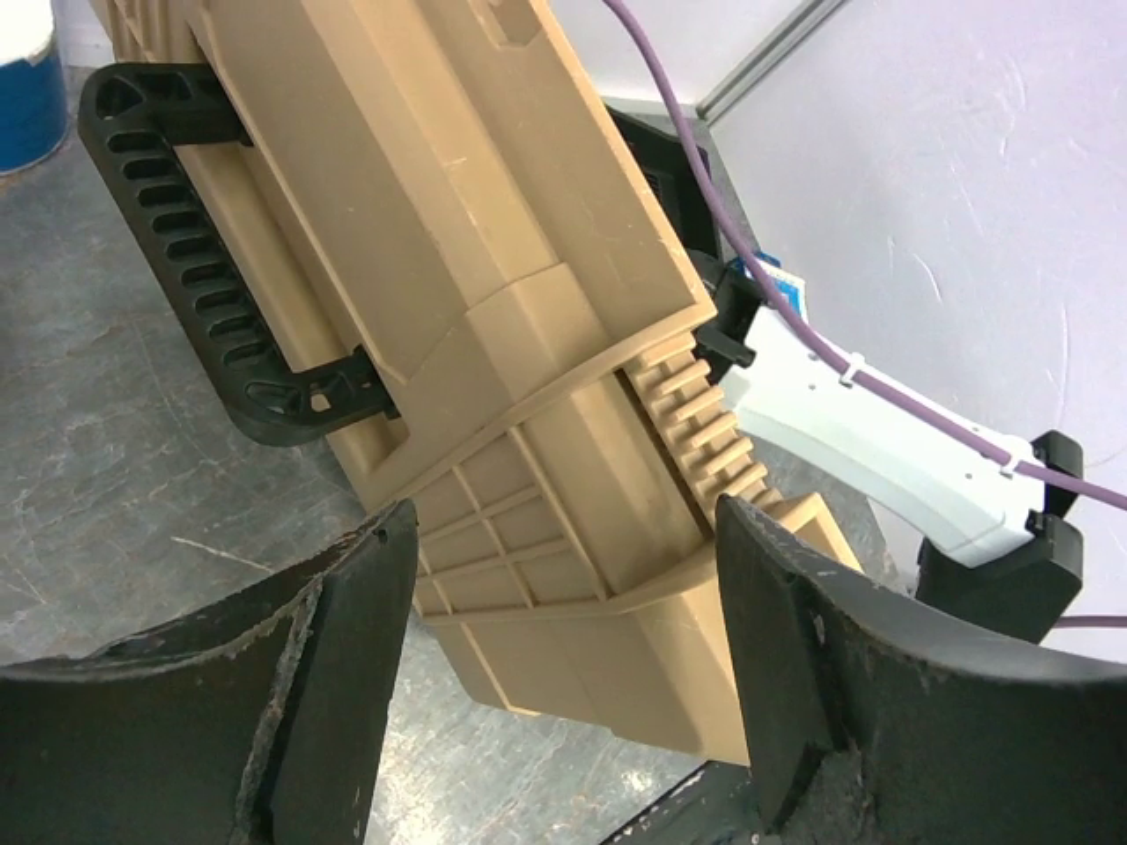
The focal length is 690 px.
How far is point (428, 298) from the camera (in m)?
0.19
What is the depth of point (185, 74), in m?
0.24
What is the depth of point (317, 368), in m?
0.24
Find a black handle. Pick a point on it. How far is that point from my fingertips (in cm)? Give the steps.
Where the fingertips would meet: pixel (564, 515), depth ~ 14.9 cm
Black handle: pixel (138, 110), depth ~ 22.6 cm
Ahead = object depth - fingertip depth = 22.6 - 14.9 = 7.7 cm
Right of the fingertips ~ -14.2 cm
Down from the fingertips ~ -12.4 cm
Total distance = sqrt(ahead**2 + right**2 + down**2) = sqrt(7.7**2 + (-14.2)**2 + (-12.4)**2) = 20.4 cm
